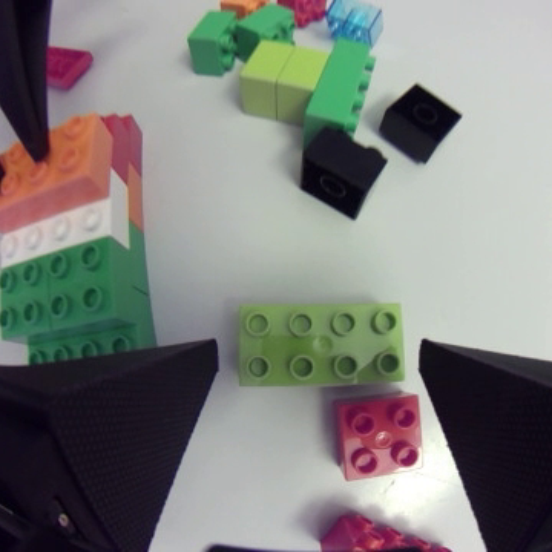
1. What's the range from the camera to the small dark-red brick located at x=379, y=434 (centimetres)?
11.8 cm
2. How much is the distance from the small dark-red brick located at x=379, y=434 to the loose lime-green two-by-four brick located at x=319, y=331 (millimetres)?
46 mm
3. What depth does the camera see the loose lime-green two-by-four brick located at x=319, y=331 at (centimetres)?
12.8 cm
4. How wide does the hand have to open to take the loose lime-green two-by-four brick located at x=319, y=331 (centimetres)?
3.0 cm
